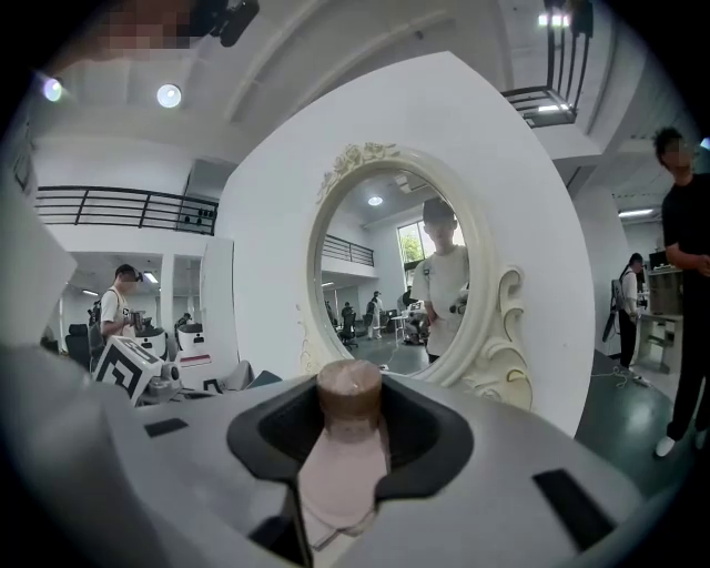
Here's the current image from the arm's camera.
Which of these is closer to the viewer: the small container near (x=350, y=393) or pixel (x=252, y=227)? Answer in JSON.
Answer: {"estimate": "small container near (x=350, y=393)"}
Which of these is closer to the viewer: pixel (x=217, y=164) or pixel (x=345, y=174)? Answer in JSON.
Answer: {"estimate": "pixel (x=345, y=174)"}
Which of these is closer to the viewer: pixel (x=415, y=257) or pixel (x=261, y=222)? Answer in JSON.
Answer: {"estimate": "pixel (x=415, y=257)"}
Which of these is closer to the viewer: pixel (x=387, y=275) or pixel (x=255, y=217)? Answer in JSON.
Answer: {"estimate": "pixel (x=387, y=275)"}
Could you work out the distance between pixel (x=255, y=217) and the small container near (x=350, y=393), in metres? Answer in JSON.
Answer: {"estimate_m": 1.260}
